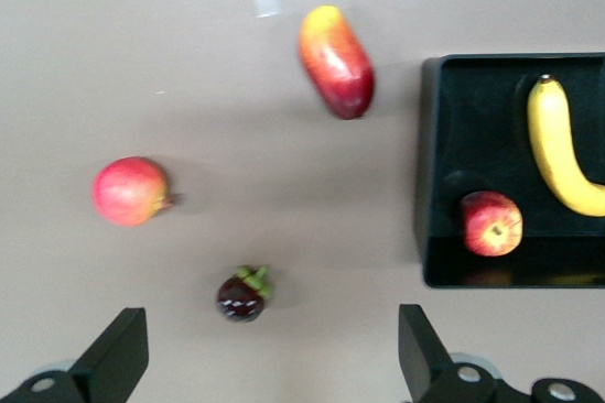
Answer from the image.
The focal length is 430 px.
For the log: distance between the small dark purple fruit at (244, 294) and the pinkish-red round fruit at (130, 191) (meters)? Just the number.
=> 0.184
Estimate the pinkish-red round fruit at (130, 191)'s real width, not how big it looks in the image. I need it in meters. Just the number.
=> 0.086
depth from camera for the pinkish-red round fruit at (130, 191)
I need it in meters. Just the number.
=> 0.472
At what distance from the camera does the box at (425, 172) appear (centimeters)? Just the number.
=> 45.4
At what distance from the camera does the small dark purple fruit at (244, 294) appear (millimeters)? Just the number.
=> 522
